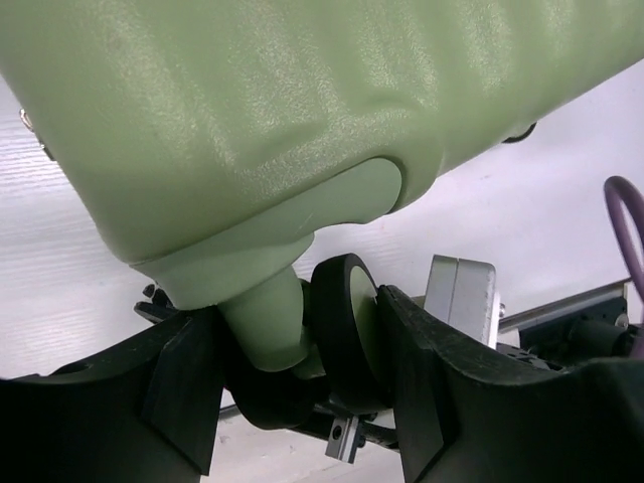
In this photo, of the point at (15,173) and the green hub seen at (364,321), the one closer to the camera is the green hub seen at (364,321).
In this photo, of the point at (428,378) and the point at (347,137), the one closer to the camera is the point at (428,378).
In this photo, of the point at (279,243) and the point at (464,269), the one closer to the camera is the point at (279,243).
The estimated depth of the point at (110,111) from the camera is 8 centimeters.
